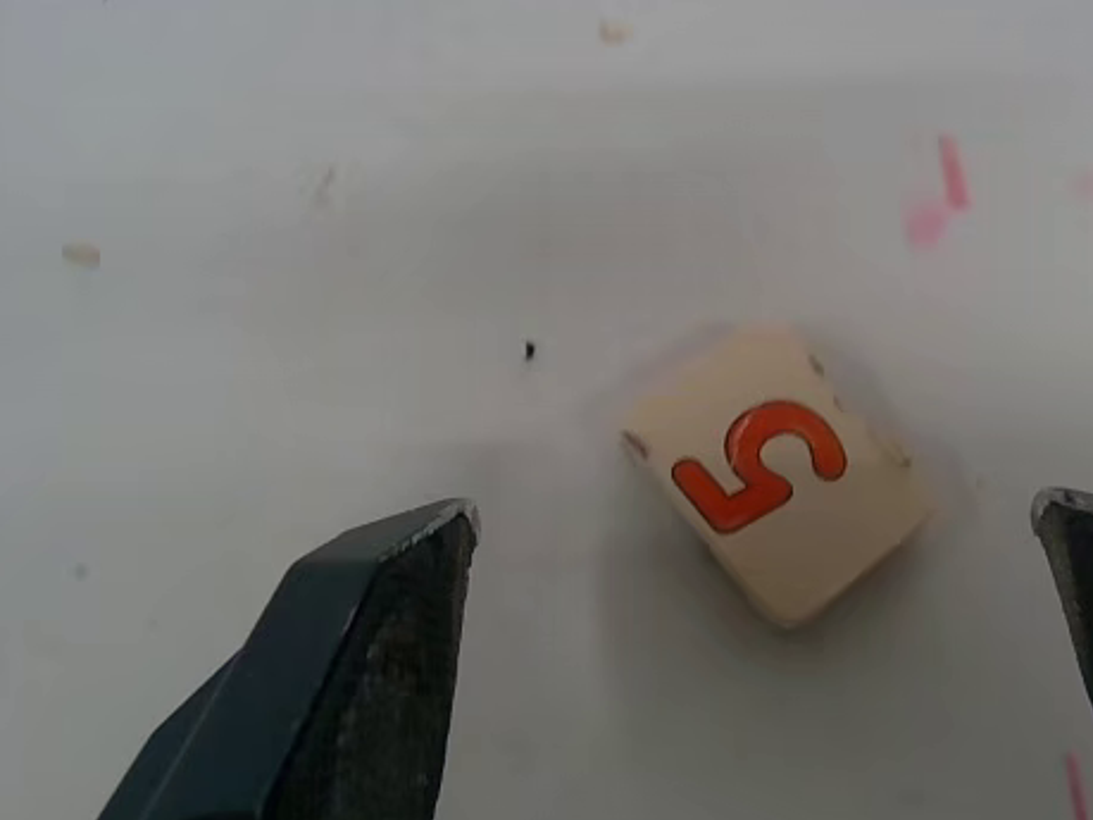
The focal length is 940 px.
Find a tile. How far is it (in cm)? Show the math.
Position in the image: (801, 499)
Opposite edges: (693, 362), (864, 570)
Size in pixels = sqrt((864 - 693)^2 + (570 - 362)^2) = 269 px
Physical size: about 3.6 cm
Depth = focal length * physical size / size in pixels = 940 * 3.6 / 269 = 12.6 cm
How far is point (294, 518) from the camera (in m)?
0.122
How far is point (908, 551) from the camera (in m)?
0.124
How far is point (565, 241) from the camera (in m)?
0.142
